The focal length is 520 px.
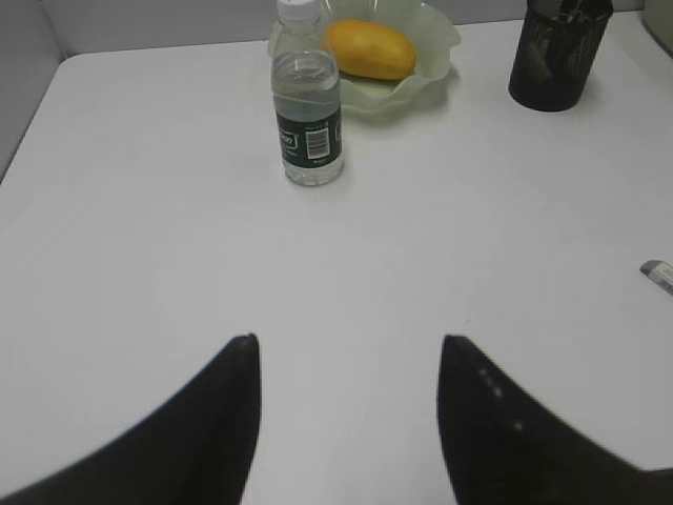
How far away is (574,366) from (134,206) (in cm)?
40.0

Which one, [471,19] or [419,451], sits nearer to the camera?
[419,451]

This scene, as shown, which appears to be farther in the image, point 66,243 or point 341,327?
point 66,243

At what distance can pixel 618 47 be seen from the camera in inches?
25.56

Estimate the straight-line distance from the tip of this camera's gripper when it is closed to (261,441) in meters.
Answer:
0.25

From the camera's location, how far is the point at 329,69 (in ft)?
1.43

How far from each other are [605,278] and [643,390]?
96 mm

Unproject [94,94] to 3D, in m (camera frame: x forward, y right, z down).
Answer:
(0.619, -0.288, -0.165)

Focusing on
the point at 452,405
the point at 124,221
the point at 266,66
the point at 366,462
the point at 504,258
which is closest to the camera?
the point at 452,405

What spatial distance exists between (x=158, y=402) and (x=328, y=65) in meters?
0.29

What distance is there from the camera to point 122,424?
1.160 ft

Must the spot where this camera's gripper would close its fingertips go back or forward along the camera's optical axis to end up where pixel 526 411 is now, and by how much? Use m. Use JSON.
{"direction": "back", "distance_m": 0.035}

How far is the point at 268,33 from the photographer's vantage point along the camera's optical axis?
685mm

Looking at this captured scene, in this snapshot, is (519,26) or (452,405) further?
(519,26)

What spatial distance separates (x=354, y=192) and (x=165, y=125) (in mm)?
235

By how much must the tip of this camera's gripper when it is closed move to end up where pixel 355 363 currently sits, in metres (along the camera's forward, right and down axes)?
(0.258, 0.011, 0.059)

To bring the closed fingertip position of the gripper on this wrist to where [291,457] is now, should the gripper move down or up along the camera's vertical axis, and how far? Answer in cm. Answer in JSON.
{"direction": "down", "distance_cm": 10.9}

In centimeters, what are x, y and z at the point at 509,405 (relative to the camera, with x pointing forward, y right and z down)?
(8.6, 2.9, 2.8)

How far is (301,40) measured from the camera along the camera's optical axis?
16.61 inches

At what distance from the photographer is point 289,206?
485 millimetres

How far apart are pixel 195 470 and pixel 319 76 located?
0.39 m

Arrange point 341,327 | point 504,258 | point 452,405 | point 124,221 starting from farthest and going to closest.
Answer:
1. point 124,221
2. point 504,258
3. point 341,327
4. point 452,405

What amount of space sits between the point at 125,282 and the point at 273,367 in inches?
6.01

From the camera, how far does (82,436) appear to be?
0.35m

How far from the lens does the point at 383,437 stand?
0.34 metres

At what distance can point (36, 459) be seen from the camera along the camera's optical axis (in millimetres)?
340

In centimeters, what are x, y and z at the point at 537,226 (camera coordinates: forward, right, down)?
(45.9, 17.8, -0.6)
